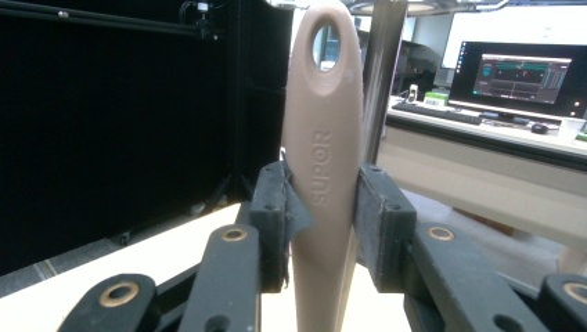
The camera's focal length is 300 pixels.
Prompt: Tell me the distance from the viewpoint to the lit computer monitor.
Response: Roughly 4.9 feet.

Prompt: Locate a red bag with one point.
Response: This image doesn't seem to have a red bag in it.

